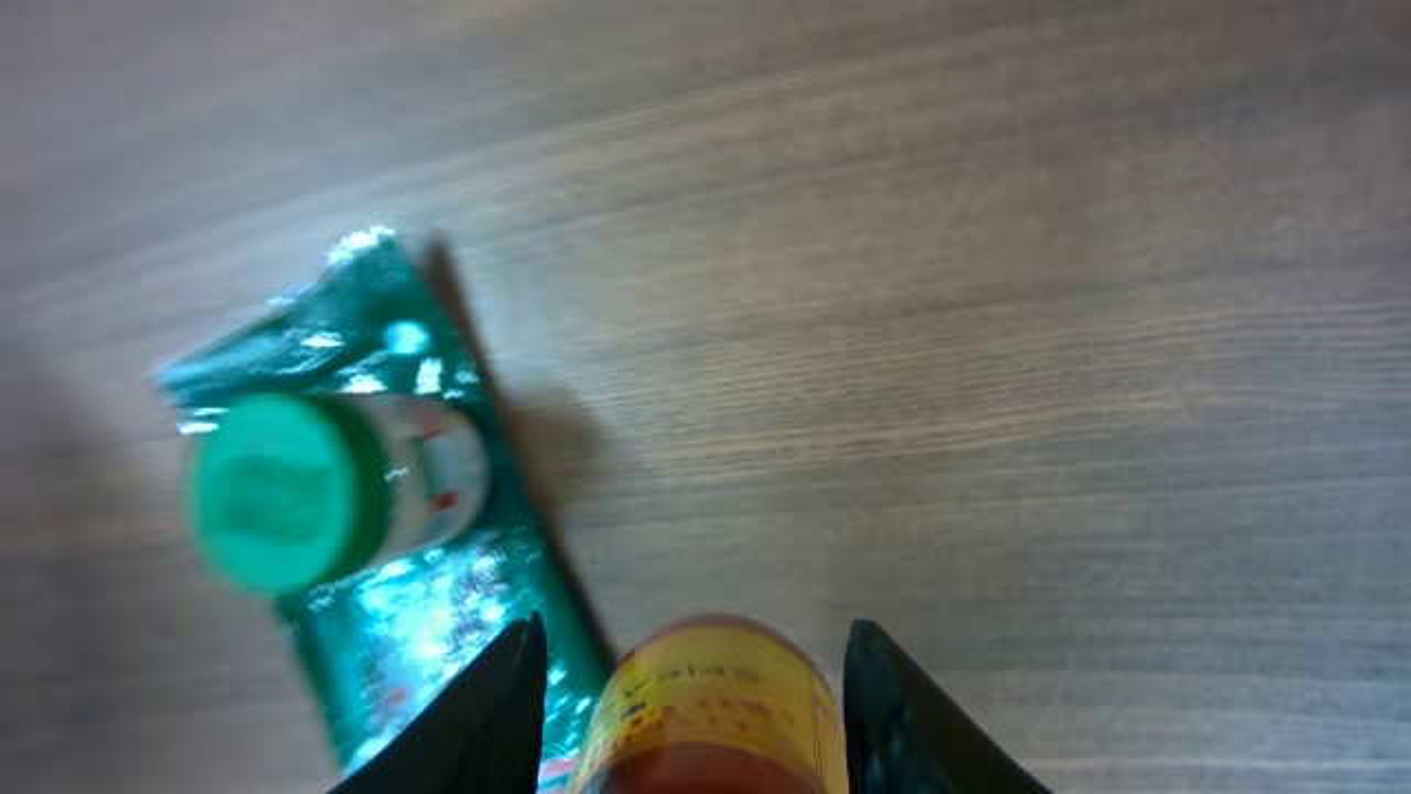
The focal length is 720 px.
In the real world, how wide is the bottle at pixel [336, 477] (millimeters)?
59 mm

How far does the bottle at pixel [336, 477] lie from the point of view of this shot (millimeters)?
222 mm

